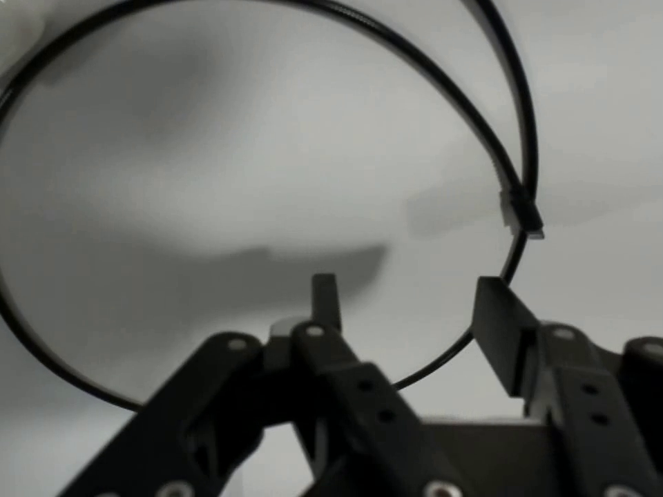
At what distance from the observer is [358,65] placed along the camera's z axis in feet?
0.54

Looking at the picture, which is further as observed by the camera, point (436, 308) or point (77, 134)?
point (436, 308)

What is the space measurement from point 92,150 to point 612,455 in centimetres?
16.6

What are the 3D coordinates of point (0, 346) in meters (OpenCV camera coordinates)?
(-0.145, 0.043, 0.219)

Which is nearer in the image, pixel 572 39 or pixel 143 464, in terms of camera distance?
pixel 143 464

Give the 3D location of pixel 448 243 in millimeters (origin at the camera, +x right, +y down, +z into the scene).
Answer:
(51, -2, 222)

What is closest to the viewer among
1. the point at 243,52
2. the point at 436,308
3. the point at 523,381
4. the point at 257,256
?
the point at 523,381

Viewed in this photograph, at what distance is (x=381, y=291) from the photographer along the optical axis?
235mm

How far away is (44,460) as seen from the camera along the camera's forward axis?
10.97 inches

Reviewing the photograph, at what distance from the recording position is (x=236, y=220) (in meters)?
0.20

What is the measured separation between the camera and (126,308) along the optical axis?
216 millimetres

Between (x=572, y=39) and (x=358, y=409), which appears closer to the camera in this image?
(x=358, y=409)

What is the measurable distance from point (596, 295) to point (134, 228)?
0.23 m

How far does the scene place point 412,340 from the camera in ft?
0.86

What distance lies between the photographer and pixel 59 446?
0.893 ft

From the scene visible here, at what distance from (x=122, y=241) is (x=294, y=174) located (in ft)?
0.23

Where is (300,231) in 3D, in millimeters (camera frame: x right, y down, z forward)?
(-13, -7, 205)

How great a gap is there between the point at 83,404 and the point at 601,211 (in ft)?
0.86

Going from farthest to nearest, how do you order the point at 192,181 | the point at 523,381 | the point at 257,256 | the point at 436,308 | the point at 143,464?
the point at 436,308 > the point at 257,256 > the point at 192,181 > the point at 523,381 > the point at 143,464

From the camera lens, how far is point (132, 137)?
16.8 cm

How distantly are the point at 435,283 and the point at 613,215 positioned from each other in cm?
8.4

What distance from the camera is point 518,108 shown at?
0.18 m
